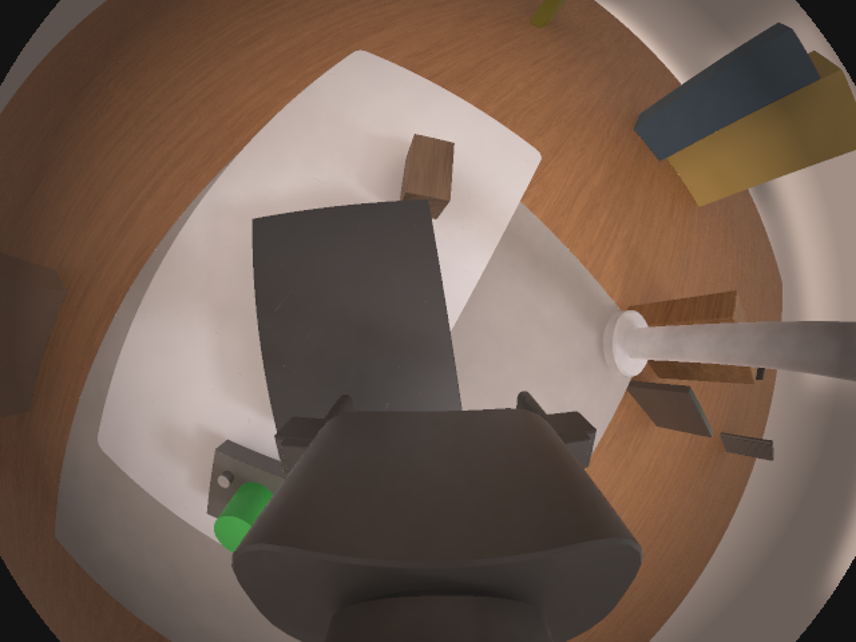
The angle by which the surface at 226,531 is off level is 0 deg.
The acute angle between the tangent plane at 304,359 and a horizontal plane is 0 deg.
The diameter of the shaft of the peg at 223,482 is 0.5 inches.
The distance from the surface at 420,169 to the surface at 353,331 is 6.3 inches.
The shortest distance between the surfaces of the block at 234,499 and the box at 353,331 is 1.4 inches.
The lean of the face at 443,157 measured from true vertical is 90 deg.
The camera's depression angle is 75 deg.
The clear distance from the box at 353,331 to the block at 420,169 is 0.7 inches.
